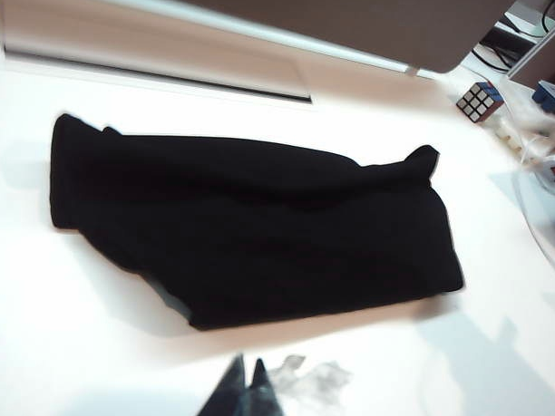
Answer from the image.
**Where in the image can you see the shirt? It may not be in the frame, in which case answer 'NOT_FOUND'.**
x=246, y=231

